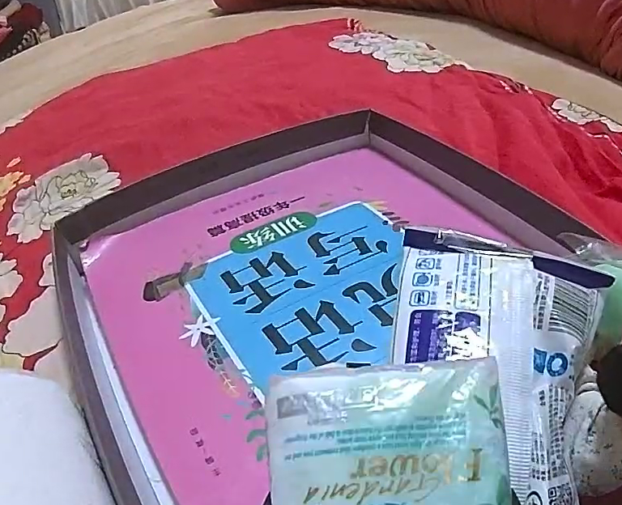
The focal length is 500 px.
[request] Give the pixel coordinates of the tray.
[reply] (465,170)
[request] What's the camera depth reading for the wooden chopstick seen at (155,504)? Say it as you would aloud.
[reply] Not found
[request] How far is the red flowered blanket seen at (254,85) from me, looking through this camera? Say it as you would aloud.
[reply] Fifty-two centimetres
